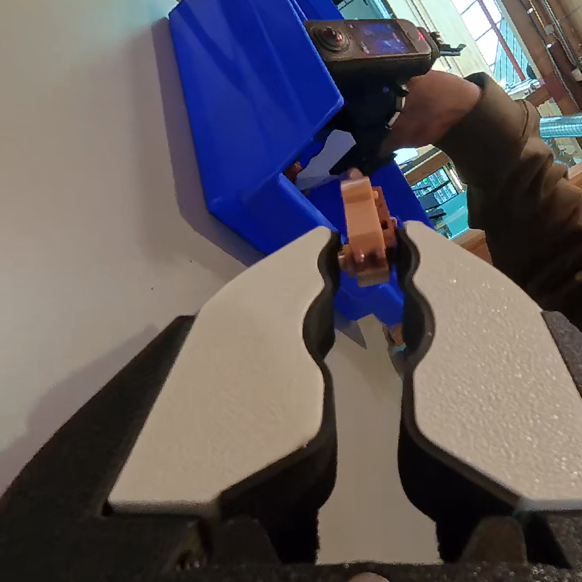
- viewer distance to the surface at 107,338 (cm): 18.1
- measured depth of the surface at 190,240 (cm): 26.8
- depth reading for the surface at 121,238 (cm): 21.8
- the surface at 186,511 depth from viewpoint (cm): 6.7
